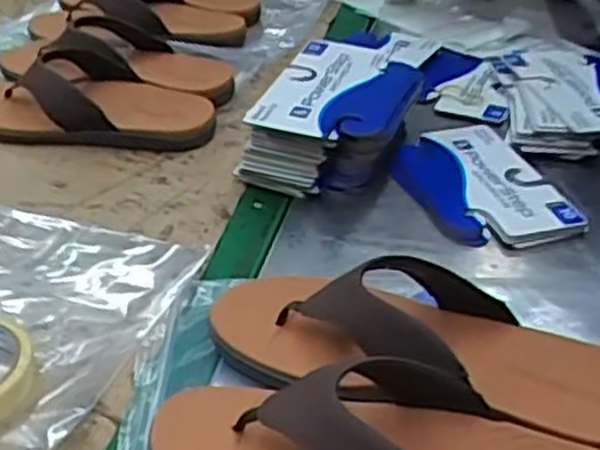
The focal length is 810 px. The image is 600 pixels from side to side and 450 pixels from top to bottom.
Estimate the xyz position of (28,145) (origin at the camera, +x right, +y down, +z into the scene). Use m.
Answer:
(-0.280, -0.082, 0.831)

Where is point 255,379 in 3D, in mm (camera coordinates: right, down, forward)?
(-30, 104, 548)

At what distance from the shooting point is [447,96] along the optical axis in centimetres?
90.1

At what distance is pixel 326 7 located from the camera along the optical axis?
1137 millimetres

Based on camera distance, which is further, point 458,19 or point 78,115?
point 458,19

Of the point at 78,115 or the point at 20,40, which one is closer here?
the point at 78,115

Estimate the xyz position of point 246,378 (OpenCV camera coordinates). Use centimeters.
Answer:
(-3.7, 10.4, 55.2)

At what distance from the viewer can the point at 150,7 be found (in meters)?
1.025

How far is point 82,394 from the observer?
547 mm

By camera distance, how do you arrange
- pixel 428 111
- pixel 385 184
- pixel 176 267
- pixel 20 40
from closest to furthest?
pixel 176 267 → pixel 385 184 → pixel 428 111 → pixel 20 40

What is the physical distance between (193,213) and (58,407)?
24.5cm

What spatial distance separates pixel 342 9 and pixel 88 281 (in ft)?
2.106

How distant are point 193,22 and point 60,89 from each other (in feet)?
0.845

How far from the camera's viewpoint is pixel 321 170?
2.384 feet

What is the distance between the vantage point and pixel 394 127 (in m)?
0.739

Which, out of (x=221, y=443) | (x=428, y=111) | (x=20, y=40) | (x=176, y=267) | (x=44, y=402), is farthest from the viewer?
(x=20, y=40)

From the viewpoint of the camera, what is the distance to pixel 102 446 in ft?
1.678

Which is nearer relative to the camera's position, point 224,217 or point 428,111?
point 224,217

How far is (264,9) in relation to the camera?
112.1 cm

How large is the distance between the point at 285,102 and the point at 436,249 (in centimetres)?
18.8

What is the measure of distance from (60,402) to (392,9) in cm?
76.9

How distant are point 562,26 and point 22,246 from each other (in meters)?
0.748

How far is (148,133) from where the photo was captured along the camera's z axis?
0.808 meters
